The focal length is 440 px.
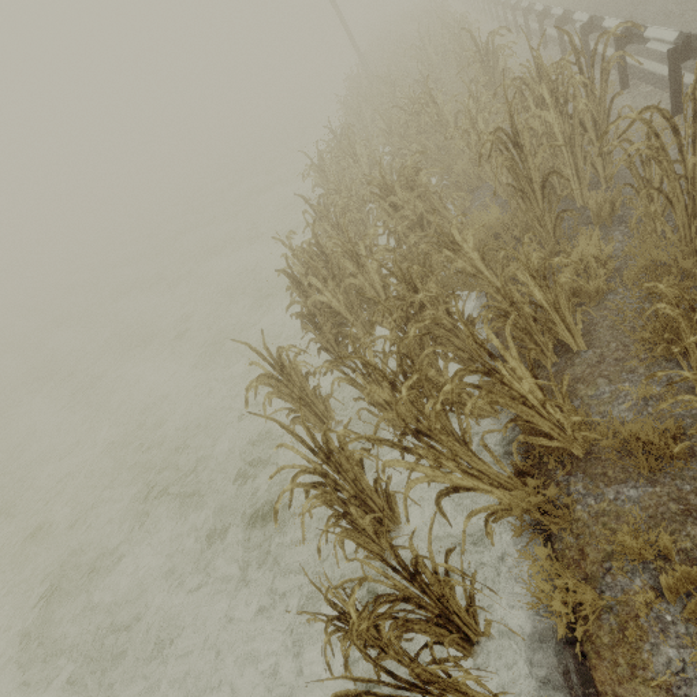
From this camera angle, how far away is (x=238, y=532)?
217 inches

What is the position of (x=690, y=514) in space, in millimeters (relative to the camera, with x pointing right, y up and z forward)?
(2232, -1084, 2705)

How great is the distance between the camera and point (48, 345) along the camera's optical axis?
69.9 feet

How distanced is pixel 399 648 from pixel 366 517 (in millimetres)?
1208

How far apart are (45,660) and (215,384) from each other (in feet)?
16.0

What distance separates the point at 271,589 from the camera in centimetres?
459

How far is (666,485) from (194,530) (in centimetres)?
552

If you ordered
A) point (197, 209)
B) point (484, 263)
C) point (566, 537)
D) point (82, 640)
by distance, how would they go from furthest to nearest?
point (197, 209) > point (82, 640) > point (484, 263) > point (566, 537)

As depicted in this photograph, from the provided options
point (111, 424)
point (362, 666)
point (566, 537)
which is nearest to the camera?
point (566, 537)

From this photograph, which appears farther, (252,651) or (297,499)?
(297,499)

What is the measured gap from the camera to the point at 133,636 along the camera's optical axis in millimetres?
5156

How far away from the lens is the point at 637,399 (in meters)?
3.48

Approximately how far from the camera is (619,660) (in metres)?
2.44

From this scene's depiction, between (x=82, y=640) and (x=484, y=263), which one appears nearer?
(x=484, y=263)

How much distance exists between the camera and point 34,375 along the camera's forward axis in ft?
59.5

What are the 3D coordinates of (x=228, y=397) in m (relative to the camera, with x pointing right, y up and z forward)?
(-2.24, -0.93, 8.30)

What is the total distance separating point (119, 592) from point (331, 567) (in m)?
3.42

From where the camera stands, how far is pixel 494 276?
5154 millimetres

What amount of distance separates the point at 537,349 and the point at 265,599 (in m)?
3.74

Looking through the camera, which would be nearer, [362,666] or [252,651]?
[362,666]

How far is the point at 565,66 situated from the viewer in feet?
16.9
